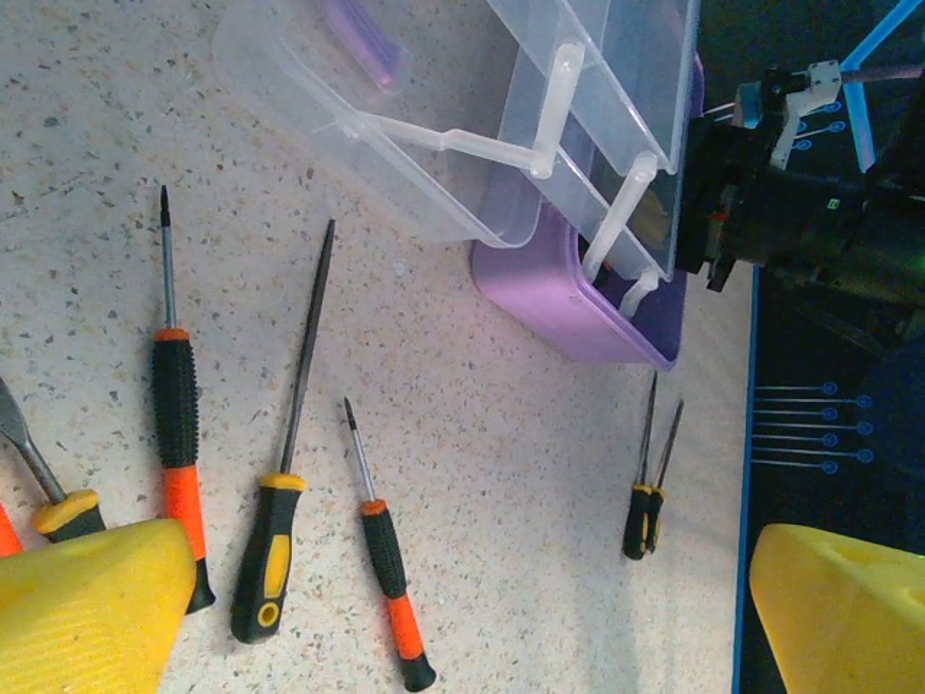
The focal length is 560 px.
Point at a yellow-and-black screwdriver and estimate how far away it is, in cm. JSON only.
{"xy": [262, 579], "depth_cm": 20.4}
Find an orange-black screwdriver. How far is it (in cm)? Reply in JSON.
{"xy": [175, 367], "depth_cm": 18.7}
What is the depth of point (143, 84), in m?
0.19
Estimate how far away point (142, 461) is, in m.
0.19
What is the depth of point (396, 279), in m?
0.28
